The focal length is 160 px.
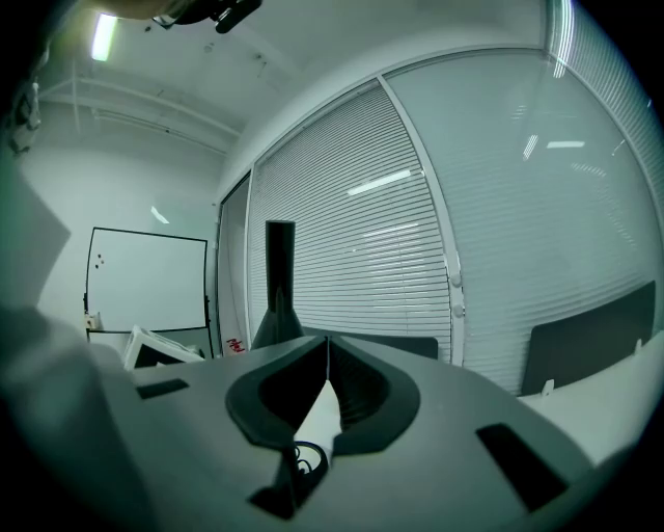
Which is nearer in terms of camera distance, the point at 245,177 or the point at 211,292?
the point at 245,177

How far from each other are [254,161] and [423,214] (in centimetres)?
143.3

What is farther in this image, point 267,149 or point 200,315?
point 200,315

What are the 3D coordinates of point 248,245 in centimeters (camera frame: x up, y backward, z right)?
(13.2, -108.8, -62.9)

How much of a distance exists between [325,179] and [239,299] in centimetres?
175.2

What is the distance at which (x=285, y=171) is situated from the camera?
925 mm

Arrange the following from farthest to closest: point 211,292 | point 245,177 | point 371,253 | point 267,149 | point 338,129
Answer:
point 211,292 → point 245,177 → point 267,149 → point 338,129 → point 371,253

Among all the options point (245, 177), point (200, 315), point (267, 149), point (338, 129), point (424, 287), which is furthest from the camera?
point (245, 177)

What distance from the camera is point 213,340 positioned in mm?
1416

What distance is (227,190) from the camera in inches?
58.80

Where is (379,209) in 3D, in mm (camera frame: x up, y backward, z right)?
(209, -575, 181)

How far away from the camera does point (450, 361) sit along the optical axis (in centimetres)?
38.2

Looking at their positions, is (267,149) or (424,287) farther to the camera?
(267,149)

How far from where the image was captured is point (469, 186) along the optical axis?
0.39 metres

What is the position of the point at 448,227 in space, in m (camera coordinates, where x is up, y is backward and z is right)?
(0.115, -0.422, 0.367)

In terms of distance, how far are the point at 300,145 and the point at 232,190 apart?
1.07 metres

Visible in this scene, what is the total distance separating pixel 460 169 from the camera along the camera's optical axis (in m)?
0.40

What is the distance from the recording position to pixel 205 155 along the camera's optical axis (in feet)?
5.36

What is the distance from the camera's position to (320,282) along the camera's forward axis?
2.307 feet

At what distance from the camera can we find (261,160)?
3.762 ft

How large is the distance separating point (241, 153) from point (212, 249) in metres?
1.18

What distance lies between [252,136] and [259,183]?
841 millimetres

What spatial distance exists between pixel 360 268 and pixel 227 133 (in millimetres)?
2684
